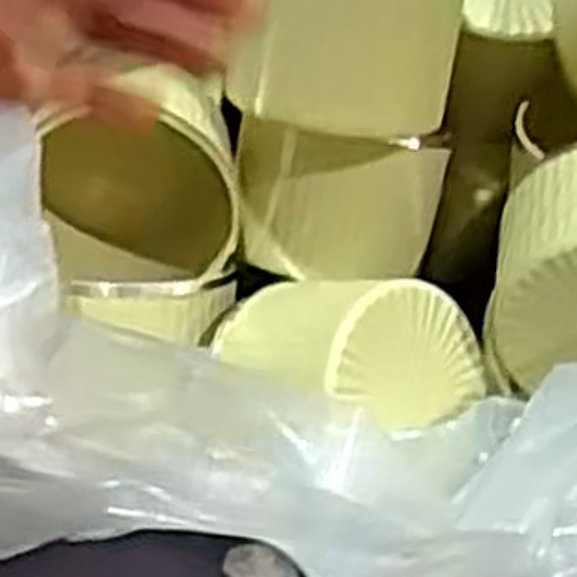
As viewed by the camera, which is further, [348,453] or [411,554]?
[348,453]

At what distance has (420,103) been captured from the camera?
575mm

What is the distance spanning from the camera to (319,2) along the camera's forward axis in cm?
55.2

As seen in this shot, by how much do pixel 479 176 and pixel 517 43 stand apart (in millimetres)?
82

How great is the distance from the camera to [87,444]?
46.9 centimetres

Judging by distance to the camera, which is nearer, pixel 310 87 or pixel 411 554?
pixel 411 554

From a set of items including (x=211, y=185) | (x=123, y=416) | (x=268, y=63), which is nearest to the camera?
(x=123, y=416)

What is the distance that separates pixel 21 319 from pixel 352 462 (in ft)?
0.462

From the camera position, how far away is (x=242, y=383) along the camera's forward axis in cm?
47.9

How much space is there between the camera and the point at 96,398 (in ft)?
1.470

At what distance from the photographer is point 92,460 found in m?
0.470

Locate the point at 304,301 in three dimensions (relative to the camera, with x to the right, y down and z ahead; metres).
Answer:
(0.008, 0.006, 0.590)

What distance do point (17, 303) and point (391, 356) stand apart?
176mm

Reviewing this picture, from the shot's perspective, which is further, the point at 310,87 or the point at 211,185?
the point at 211,185

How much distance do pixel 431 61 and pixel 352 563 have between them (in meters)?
0.237

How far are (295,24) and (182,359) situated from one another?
0.561 ft

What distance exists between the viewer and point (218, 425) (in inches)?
18.94

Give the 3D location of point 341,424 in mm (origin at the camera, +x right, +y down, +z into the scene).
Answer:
(21, 53, 494)

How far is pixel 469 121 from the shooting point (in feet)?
2.269

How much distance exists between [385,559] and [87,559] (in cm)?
11.4

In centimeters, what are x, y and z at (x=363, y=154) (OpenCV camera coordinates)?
(3.5, -6.2, 59.9)

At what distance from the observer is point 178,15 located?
38.8 cm

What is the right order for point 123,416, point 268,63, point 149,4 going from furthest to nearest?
point 268,63, point 123,416, point 149,4
